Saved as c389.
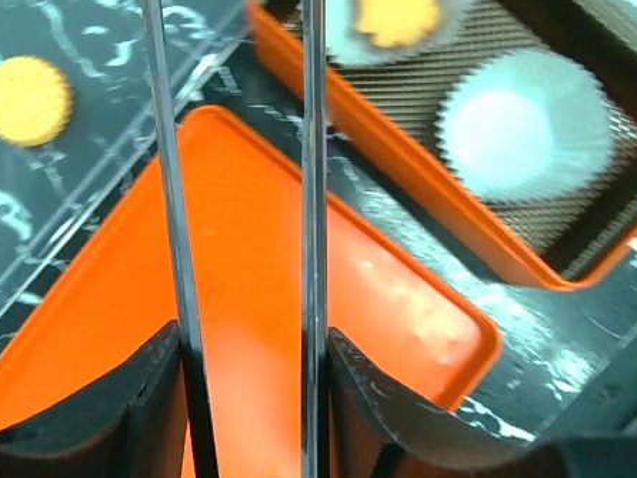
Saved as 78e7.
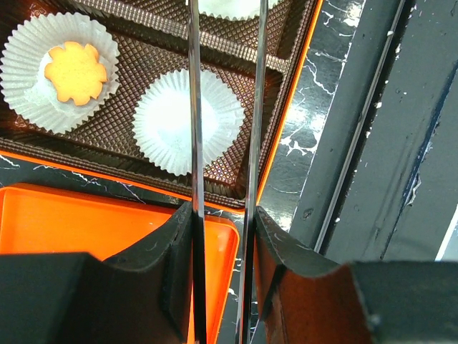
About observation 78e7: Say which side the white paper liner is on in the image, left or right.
Left.
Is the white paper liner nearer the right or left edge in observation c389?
Right.
